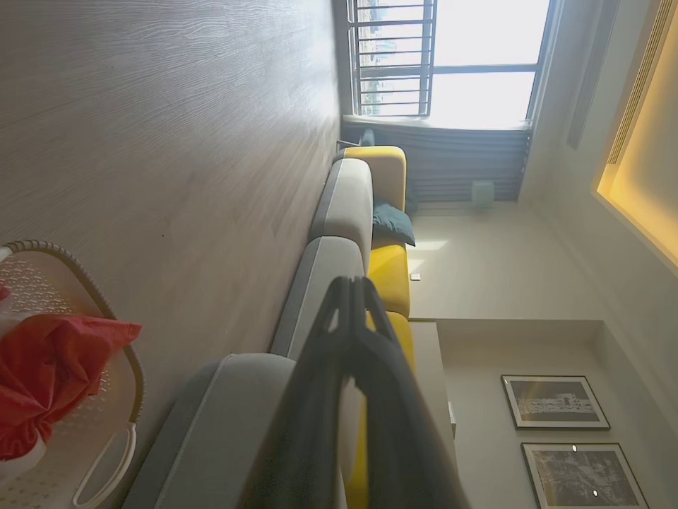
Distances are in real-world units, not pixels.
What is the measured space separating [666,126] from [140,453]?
3723mm

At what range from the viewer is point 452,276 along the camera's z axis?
115.16 inches

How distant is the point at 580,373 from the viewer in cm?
240.2

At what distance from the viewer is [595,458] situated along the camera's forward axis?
1950 millimetres

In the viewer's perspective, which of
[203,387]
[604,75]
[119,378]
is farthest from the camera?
[604,75]

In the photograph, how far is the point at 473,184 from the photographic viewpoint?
374.0 centimetres

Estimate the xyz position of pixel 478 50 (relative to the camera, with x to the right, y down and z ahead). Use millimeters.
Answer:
(1457, -2143, 3431)

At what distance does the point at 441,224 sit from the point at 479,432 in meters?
2.074

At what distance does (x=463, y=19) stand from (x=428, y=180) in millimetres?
1637

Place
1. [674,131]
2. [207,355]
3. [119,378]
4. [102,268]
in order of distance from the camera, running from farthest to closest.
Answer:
[674,131]
[207,355]
[102,268]
[119,378]

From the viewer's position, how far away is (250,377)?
767 mm

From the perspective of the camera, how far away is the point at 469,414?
7.330 feet

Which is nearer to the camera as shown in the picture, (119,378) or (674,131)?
(119,378)

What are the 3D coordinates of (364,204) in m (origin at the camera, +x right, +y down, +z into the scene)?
(0.172, -0.338, 2.314)

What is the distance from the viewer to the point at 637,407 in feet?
7.013

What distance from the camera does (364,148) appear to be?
10.104 ft

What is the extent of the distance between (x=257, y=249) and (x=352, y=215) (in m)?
0.925

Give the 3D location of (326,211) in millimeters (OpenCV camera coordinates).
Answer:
(-79, -275, 2171)

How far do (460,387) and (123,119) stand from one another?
2441mm

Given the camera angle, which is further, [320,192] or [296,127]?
[320,192]

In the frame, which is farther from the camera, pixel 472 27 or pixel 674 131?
pixel 472 27

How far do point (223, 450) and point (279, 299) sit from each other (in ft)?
3.064

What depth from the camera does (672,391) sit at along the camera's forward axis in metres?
2.093
